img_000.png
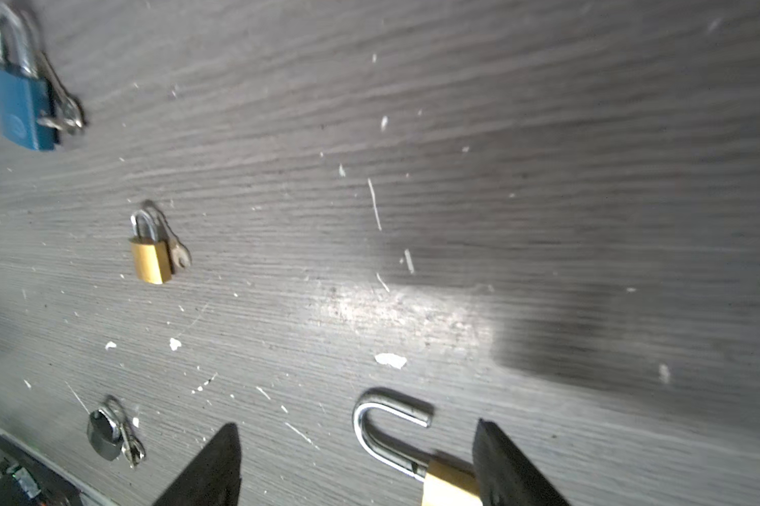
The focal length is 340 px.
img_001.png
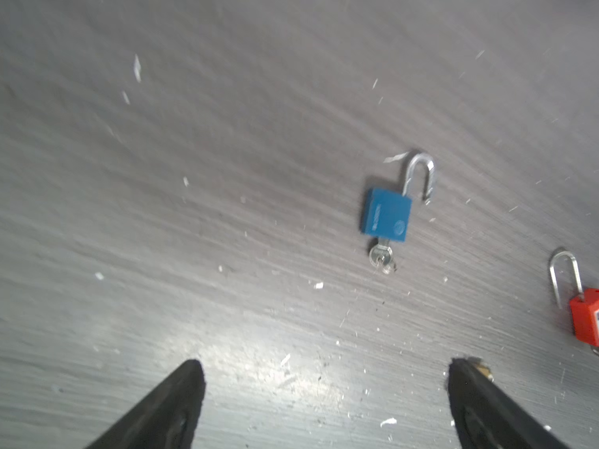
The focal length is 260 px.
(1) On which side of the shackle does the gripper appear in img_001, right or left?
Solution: left
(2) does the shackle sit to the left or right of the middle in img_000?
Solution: left
